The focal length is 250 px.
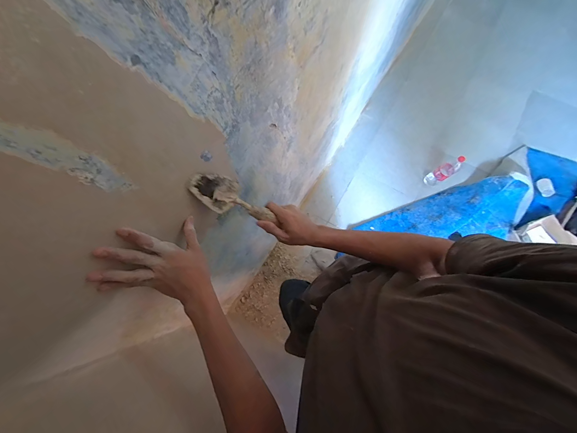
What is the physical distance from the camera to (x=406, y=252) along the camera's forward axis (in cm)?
44.9

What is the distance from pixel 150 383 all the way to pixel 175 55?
52.2 centimetres

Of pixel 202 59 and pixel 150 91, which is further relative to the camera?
pixel 202 59

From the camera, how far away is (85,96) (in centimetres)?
20.2

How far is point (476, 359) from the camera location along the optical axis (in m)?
0.187

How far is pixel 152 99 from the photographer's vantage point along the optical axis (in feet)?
0.847

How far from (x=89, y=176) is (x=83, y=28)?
0.396 feet

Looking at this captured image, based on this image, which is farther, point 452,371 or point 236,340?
point 236,340

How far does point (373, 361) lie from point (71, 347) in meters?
0.440

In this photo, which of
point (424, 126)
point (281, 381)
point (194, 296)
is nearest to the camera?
point (194, 296)

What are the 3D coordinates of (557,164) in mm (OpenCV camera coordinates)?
(1688, -325, 1588)

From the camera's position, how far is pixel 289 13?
382 mm

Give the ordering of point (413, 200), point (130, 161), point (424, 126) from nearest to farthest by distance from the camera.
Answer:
point (130, 161), point (413, 200), point (424, 126)

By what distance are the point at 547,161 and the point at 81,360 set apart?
7.796ft

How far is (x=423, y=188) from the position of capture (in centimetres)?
153.9

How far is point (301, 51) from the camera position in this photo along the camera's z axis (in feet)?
1.576

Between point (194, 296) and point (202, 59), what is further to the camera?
point (194, 296)

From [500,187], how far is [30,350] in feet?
6.287

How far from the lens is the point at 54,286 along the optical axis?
0.408 metres

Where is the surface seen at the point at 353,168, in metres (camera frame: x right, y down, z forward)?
(0.406, -0.299, 1.591)

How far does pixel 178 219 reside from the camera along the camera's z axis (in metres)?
0.409

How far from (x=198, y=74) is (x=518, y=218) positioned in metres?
1.892

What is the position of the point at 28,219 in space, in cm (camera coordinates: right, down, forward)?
(-44.0, 0.4, 42.8)
